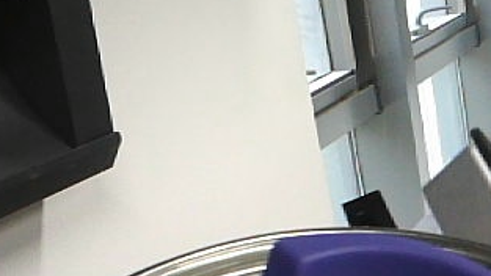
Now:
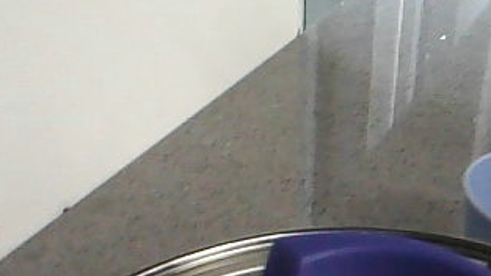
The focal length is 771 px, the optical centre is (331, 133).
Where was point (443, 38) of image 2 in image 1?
out of view
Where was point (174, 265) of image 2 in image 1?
moved
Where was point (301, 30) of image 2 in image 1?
out of view
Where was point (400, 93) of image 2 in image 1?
out of view
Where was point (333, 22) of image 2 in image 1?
out of view
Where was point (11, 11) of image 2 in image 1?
out of view
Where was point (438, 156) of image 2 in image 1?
out of view
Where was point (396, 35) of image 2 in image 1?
out of view
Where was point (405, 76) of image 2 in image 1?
out of view
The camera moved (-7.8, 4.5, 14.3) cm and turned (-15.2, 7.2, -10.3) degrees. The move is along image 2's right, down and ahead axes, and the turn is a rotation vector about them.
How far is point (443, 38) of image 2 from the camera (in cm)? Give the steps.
Same point in image 1: out of view, so can't triangulate
Estimated depth ~ 79.6 cm
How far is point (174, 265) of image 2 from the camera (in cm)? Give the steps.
Same point in image 1: it moved, so can't triangulate
Estimated depth ~ 19.0 cm
